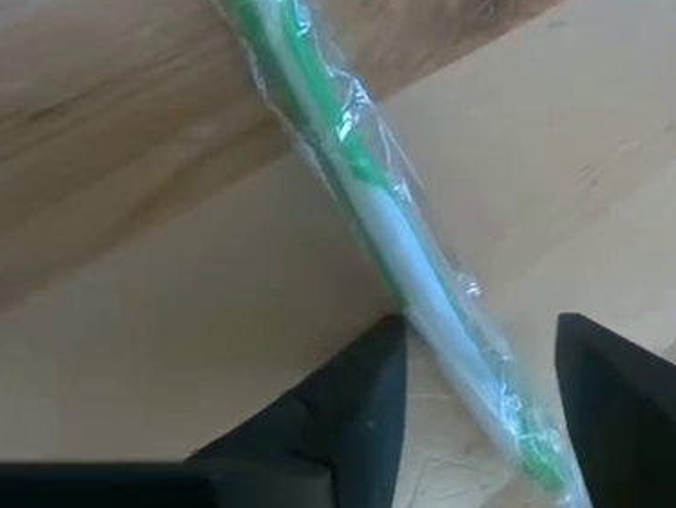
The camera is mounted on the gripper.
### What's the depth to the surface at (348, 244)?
Estimated at 0.100 meters.

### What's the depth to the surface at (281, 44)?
Estimated at 0.088 meters.

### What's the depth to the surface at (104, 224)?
Estimated at 0.088 meters.

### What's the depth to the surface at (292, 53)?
Estimated at 0.089 meters.

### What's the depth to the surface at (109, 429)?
Estimated at 0.096 meters.

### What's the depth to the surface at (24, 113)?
Estimated at 0.082 meters.

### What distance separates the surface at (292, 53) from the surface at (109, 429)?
Estimated: 0.063 meters.

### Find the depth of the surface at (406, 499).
It's about 0.117 meters away.

